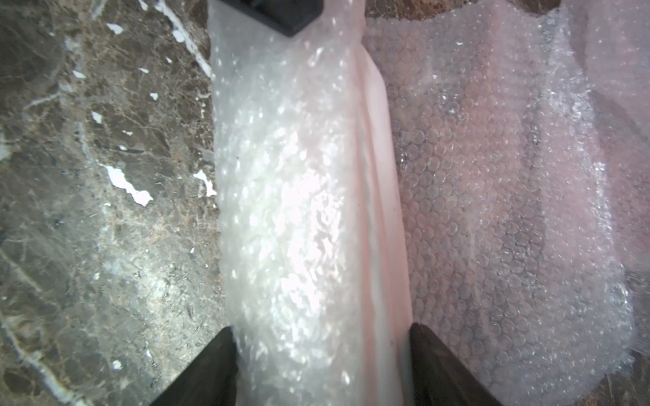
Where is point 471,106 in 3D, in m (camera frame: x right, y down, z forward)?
(0.105, -0.065, 0.168)

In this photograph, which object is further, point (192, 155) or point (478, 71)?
point (478, 71)

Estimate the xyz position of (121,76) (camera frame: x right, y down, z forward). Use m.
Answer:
(-0.128, -0.074, 0.143)

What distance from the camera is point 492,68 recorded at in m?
0.174

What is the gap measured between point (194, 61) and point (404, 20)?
0.500 feet

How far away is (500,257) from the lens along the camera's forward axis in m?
0.164

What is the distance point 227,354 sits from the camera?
0.264 feet

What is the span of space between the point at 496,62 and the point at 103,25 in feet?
0.881

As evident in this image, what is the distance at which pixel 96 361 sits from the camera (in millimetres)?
122

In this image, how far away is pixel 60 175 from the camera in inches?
5.08

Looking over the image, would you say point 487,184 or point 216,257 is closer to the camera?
point 216,257

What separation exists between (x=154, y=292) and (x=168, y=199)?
0.170ft

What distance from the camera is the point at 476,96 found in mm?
170

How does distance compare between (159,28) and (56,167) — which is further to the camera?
(159,28)

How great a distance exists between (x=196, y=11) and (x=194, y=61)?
0.113ft

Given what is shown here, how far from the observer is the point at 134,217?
13.5 centimetres

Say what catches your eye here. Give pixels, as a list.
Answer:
- fluted white vase (378,158)

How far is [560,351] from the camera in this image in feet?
0.551
